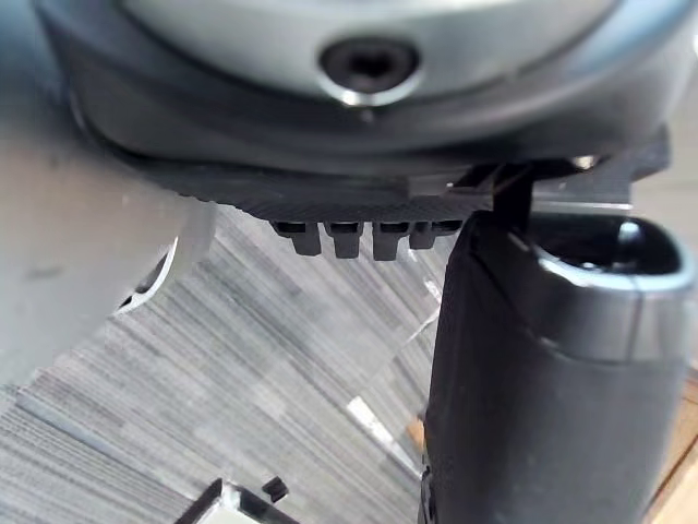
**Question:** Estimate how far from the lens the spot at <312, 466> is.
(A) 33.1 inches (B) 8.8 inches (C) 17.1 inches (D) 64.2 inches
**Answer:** A

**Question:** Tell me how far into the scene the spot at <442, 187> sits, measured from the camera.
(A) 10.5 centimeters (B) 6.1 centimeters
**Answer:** B

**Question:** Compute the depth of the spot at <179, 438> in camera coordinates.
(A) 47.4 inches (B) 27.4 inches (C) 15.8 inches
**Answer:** B

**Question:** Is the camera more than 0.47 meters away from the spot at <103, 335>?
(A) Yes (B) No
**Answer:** A

